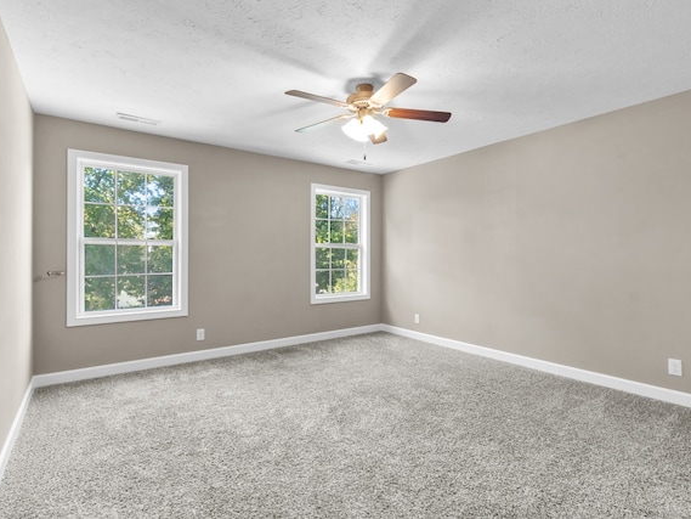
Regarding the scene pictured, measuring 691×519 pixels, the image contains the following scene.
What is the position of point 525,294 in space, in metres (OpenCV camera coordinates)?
(1.90, 0.37, 4.15)

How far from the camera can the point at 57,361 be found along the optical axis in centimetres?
363

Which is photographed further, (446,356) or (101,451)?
(446,356)

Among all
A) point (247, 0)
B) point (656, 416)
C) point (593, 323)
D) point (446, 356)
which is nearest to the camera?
point (247, 0)

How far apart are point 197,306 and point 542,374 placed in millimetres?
3642

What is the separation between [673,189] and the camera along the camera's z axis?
10.1ft

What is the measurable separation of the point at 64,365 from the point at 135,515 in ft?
8.19

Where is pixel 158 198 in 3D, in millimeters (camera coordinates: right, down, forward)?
(-1984, -644, 4240)

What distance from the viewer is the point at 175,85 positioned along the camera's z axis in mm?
2972

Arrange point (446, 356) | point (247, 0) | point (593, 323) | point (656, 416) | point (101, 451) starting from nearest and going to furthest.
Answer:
1. point (247, 0)
2. point (101, 451)
3. point (656, 416)
4. point (593, 323)
5. point (446, 356)

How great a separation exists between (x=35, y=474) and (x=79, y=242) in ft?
7.45

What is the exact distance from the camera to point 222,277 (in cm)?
457

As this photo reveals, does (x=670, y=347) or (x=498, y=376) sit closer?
(x=670, y=347)

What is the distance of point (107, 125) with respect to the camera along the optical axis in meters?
3.86

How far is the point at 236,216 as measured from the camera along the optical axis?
4.66 meters

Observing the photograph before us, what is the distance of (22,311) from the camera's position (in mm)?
2938

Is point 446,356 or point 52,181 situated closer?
point 52,181

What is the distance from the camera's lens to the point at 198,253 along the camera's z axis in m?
4.39

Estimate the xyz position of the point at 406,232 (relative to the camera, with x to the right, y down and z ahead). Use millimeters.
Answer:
(868, -379, 5633)

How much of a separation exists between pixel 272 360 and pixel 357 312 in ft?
5.74

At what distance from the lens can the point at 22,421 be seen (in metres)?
2.77

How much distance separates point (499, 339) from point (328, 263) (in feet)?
8.04

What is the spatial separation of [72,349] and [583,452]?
4.17 metres
